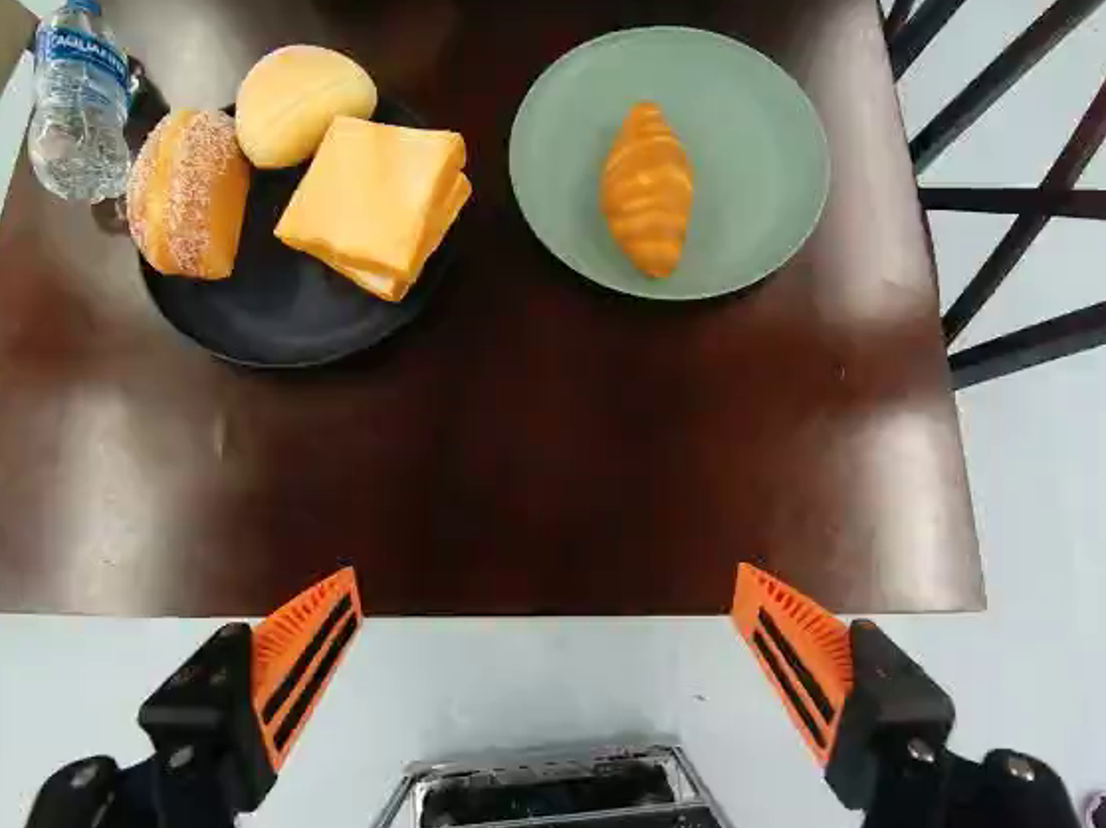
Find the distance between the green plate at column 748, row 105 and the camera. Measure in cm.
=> 39.4
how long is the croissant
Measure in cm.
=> 13.3
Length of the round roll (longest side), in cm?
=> 10.7
